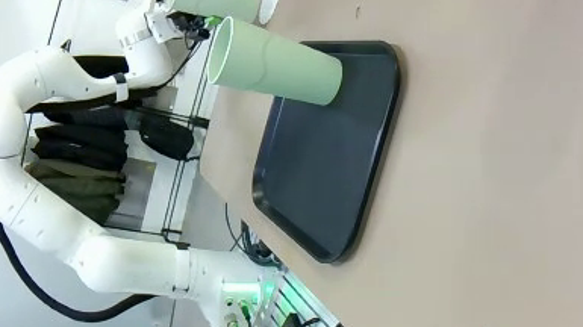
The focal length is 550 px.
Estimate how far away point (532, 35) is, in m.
0.41
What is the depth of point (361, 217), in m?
0.59
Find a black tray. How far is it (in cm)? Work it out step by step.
Pixel: (321, 152)
Edge pixels: (295, 240), (352, 43)
Span in pixels = sqrt((352 - 295)^2 + (240 - 43)^2) = 205 px
Real span: about 26.3 cm
Depth = focal length * real span / span in pixels = 550 * 26.3 / 205 = 70.6 cm
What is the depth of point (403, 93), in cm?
57.2
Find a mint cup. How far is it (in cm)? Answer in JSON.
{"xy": [250, 58], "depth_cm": 62.8}
